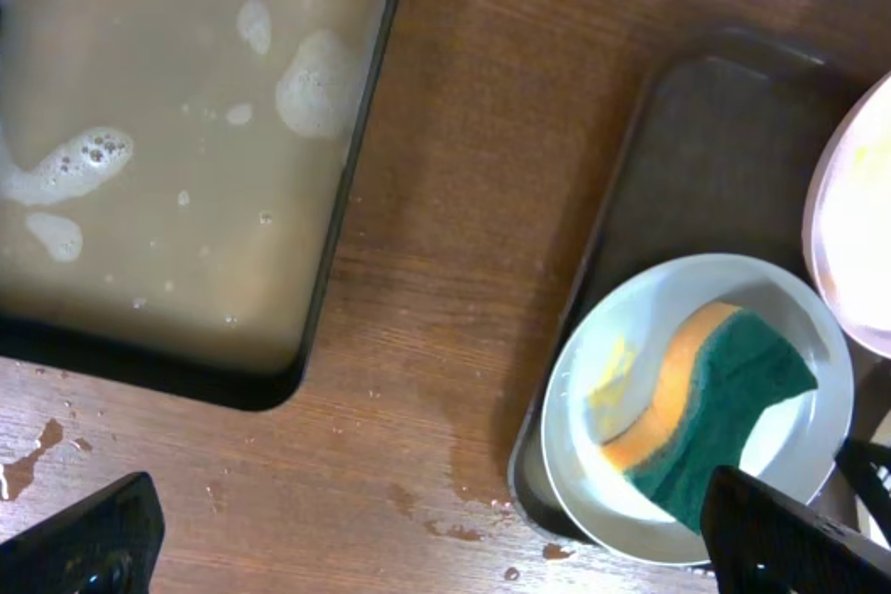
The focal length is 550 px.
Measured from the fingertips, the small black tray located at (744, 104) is 30.8 cm away.
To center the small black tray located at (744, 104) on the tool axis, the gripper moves 17.2 cm to the right and 4.0 cm up.
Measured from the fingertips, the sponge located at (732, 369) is 25.8 cm away.
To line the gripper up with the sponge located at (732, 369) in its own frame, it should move 16.1 cm to the right and 8.9 cm down.
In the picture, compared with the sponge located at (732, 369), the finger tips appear lower.
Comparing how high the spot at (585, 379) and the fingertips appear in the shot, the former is higher.
